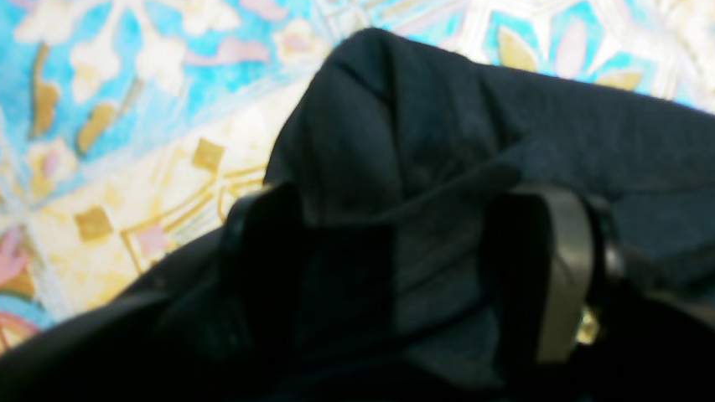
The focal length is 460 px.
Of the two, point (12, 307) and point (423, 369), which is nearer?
point (423, 369)

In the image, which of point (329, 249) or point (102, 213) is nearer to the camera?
point (329, 249)

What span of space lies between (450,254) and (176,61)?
91mm

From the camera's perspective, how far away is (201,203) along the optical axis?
12.4cm

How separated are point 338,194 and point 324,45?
4.7cm

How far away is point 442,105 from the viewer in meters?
0.11

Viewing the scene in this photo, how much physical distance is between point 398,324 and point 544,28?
0.303 ft

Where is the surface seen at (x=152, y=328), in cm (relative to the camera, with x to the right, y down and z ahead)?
(-3.2, 2.0, 7.4)

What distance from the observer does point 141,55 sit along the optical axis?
13.4 centimetres

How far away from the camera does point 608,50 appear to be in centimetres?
12.4

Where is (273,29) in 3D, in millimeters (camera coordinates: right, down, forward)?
(-22, -46, 133)

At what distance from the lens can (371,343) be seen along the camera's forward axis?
98 mm

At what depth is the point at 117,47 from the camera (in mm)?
135

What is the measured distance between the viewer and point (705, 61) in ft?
0.40

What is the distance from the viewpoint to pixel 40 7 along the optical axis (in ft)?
0.46

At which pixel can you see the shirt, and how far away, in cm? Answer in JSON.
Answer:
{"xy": [354, 142], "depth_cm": 11.0}

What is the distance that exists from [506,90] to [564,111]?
1.5 centimetres

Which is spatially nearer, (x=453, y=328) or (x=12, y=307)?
(x=453, y=328)

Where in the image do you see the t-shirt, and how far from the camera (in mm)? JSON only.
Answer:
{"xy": [712, 188], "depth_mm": 103}
